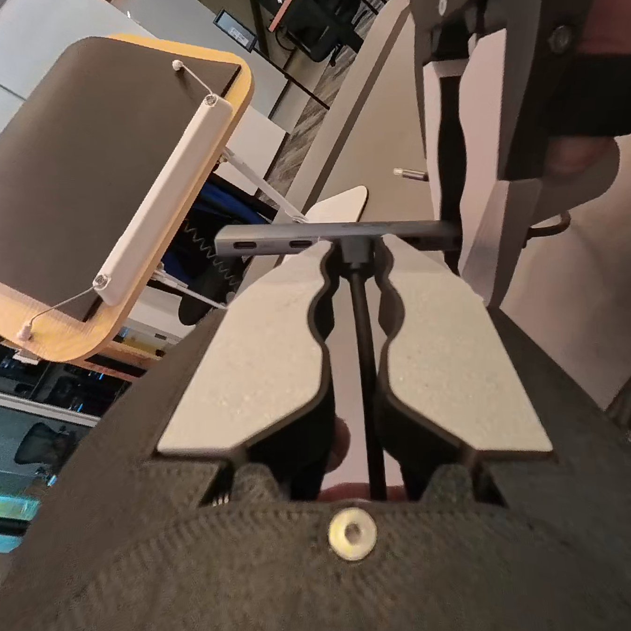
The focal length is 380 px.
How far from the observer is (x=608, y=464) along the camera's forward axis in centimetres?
5.9

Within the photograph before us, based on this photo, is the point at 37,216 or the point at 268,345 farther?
the point at 37,216

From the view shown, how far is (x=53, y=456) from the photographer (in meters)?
5.422

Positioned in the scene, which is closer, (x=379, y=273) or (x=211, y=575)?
(x=211, y=575)

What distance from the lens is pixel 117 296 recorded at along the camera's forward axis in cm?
33.8

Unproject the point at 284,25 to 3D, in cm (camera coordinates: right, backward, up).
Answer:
(-22.0, -253.3, 212.9)

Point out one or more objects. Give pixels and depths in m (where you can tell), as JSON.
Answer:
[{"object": "usb-c cable", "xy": [364, 348]}, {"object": "grey hub", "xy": [295, 236], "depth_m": 0.143}]

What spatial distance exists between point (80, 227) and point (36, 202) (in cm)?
7.2

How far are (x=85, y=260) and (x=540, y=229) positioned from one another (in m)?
0.361

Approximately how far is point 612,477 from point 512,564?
0.025m

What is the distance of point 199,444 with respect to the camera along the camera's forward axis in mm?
69

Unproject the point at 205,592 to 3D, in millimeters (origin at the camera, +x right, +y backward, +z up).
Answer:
(-12, -50, -31)

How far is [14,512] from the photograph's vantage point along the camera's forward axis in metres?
4.734

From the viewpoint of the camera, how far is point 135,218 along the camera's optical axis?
331 mm

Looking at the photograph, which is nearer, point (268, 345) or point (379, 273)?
point (268, 345)

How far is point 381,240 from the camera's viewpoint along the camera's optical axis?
117 mm

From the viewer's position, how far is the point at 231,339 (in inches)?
3.46
